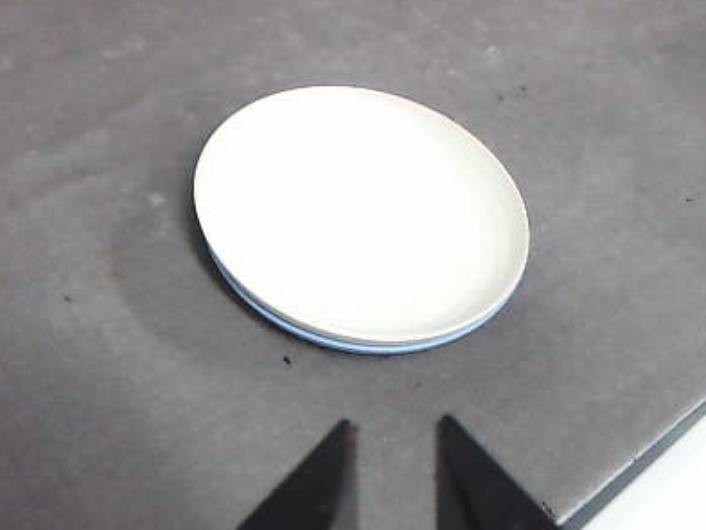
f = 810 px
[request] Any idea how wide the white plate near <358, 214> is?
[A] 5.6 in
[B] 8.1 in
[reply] [B]
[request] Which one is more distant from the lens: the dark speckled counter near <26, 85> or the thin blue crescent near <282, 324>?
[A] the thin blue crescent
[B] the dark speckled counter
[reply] [B]
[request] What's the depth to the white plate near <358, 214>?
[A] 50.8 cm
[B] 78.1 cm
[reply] [A]
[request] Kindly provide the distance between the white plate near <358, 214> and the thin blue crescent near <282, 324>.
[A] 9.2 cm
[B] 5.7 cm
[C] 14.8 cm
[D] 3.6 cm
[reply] [A]
